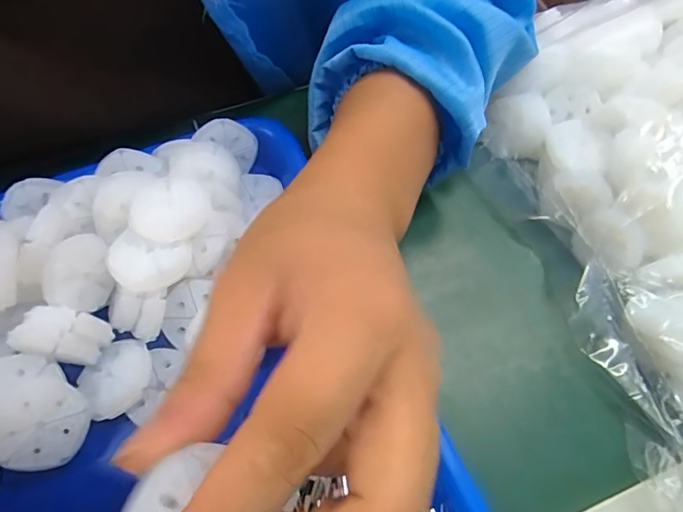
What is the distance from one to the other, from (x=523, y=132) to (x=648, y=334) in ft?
0.434

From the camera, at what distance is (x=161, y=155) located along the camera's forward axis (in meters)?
0.267

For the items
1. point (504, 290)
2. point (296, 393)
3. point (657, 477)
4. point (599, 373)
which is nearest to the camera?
point (296, 393)

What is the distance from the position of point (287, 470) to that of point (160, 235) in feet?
0.506

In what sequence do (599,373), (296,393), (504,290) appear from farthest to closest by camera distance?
(504,290) > (599,373) > (296,393)

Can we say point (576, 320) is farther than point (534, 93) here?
No

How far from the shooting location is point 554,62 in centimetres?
29.7

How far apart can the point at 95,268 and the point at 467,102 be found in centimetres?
19.9

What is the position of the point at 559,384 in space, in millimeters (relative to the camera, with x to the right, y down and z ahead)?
(114, 67, 253)

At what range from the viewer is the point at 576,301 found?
260 mm

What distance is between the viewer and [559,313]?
0.874ft

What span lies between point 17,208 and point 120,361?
0.103 metres

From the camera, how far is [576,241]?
0.269m

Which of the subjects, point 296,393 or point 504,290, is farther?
point 504,290

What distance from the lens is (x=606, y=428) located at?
23.8cm

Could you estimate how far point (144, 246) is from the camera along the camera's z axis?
23.3 cm

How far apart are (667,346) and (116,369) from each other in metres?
0.264

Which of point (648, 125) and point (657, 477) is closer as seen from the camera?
point (657, 477)

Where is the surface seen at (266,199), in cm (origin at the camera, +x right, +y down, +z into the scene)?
(-4.4, -3.3, 28.4)

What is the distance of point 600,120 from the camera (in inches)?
11.08

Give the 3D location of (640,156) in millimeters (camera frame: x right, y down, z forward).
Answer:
(154, -51, 249)

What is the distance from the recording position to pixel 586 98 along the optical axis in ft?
0.957
